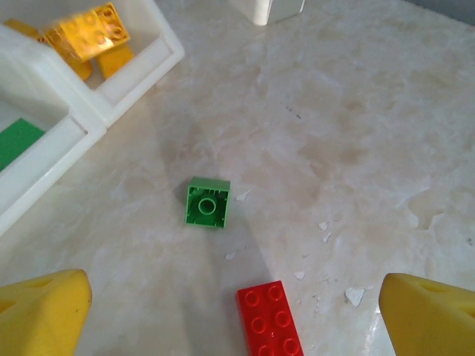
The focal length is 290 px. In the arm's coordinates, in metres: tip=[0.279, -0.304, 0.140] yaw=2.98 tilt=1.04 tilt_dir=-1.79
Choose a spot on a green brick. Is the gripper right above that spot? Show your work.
Green brick: at (206, 202)
Going straight down, the gripper lands at: (215, 330)
Offset right in the image ≈ -0.011 m
Offset up in the image ≈ 0.086 m
Image right, in the arm's axes = (cos(yaw), sin(yaw)) = (cos(2.98), sin(2.98)) = (-0.987, 0.161)
Image up, in the arm's axes = (-sin(yaw), cos(yaw)) = (-0.161, -0.987)
Move = offset right * image right + offset up * image up = -0.011 * (-0.987, 0.161) + 0.086 * (-0.161, -0.987) = (-0.003, -0.087) m
New position = tip + move = (0.279, -0.304) + (-0.003, -0.087) = (0.276, -0.391) m
Distance to move = sqrt((-0.003)^2 + (-0.087)^2) = 0.087 m
Lined up (within 0.02 m)? 0.087 >= 0.02, so no
